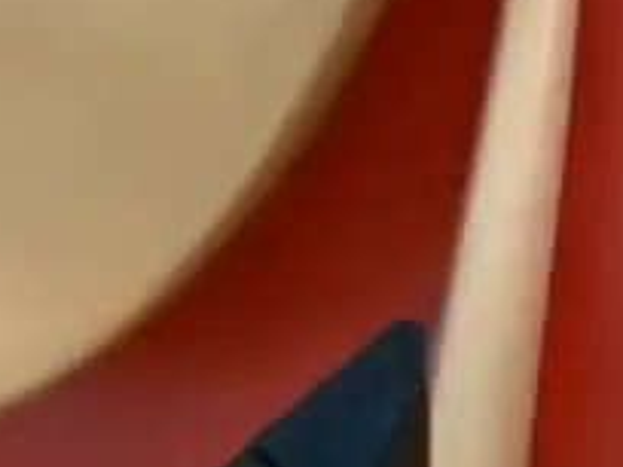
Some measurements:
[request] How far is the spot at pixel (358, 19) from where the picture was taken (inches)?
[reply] roughly 5.8 in
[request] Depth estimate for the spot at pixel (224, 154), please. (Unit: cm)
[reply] roughly 16.6 cm
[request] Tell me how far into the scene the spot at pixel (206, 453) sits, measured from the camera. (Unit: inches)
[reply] roughly 7.2 in
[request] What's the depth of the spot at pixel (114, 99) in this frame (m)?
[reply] roughly 0.193 m
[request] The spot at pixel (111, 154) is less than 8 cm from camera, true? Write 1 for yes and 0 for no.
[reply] 0
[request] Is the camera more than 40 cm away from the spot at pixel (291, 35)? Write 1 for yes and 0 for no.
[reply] 0
